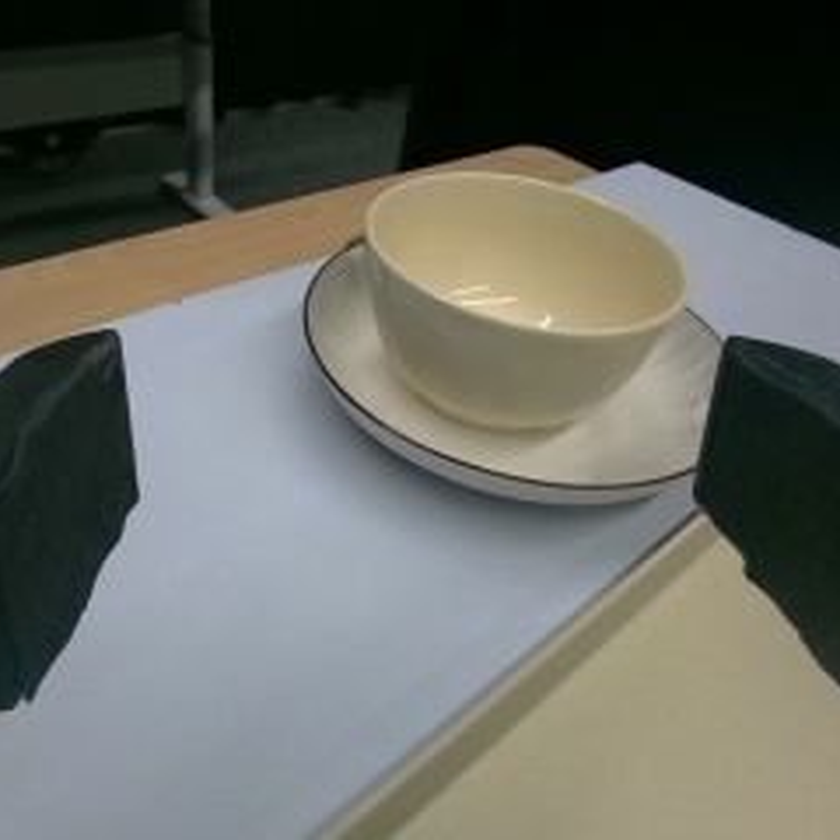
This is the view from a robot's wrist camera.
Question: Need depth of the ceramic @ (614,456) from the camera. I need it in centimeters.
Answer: approximately 29.7 centimeters

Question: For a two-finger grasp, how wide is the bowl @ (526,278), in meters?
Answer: approximately 0.111 meters

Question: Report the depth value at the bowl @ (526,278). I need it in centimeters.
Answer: approximately 34.3 centimeters

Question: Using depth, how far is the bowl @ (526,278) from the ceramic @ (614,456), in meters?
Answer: approximately 0.094 meters

